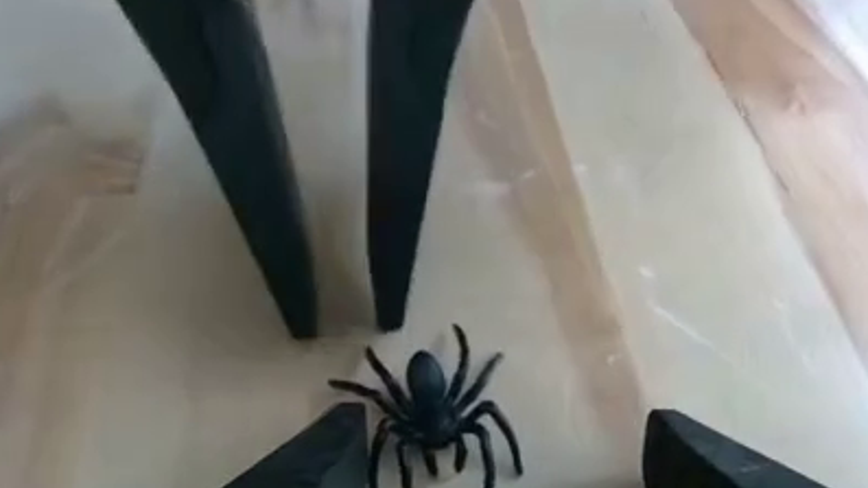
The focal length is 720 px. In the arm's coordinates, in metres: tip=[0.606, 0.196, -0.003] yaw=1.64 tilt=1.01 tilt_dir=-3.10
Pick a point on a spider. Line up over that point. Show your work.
Spider: pixel (427, 414)
Where the gripper would land: (527, 457)
Gap right in the picture ≈ -0.016 m
Gap up in the picture ≈ 0.002 m
Picture right, in the arm's axes = (cos(yaw), sin(yaw)) = (cos(1.64), sin(1.64)) = (-0.069, 0.998)
Picture up, in the arm's axes = (-sin(yaw), cos(yaw)) = (-0.998, -0.069)
Move = gap right × picture right + gap up × picture up = -0.016 × (-0.069, 0.998) + 0.002 × (-0.998, -0.069) = (-0.001, -0.016) m
Goal = tip + move = (0.606, 0.196) + (-0.001, -0.016) = (0.605, 0.180) m
Distance to move = √((-0.001)² + (-0.016)²) = 0.016 m
Lined up to begin with (within 0.02 m)? 0.016 < 0.02, so yes
